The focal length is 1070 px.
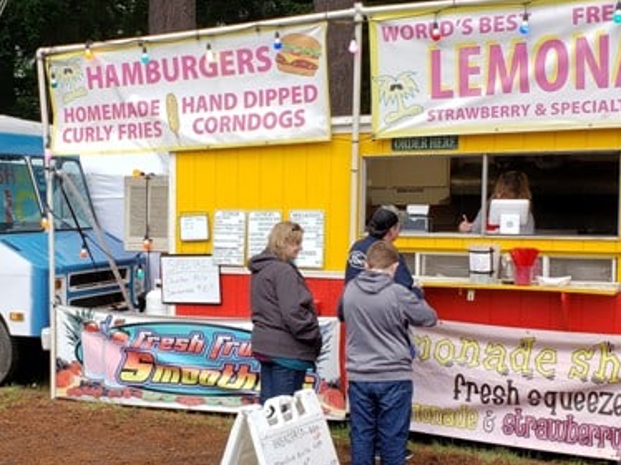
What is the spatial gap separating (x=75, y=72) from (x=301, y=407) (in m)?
5.11

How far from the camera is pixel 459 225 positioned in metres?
8.31

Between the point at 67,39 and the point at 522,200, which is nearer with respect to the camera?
the point at 522,200

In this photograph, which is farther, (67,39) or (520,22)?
(67,39)

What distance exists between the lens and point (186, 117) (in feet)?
29.5

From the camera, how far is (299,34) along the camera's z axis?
27.8 feet

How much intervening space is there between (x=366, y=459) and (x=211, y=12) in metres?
14.2

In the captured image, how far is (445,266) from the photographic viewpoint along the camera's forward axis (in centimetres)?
814

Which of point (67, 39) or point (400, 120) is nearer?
point (400, 120)

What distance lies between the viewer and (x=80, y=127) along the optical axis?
949 cm

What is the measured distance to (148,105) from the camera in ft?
30.0

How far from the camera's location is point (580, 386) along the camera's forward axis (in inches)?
301

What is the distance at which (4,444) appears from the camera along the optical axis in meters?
8.03

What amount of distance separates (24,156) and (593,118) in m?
5.98

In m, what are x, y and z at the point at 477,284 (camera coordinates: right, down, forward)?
(1.20, 0.38, 7.88)

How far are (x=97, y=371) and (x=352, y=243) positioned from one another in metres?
2.74

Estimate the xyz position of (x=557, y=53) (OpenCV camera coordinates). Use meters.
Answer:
(1.69, -1.23, 7.62)

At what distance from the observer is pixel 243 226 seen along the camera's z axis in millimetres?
8845

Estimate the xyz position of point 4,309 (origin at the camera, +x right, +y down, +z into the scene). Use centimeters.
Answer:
(-291, 73, 994)

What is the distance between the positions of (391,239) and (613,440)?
2.06 metres

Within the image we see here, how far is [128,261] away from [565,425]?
5117 mm
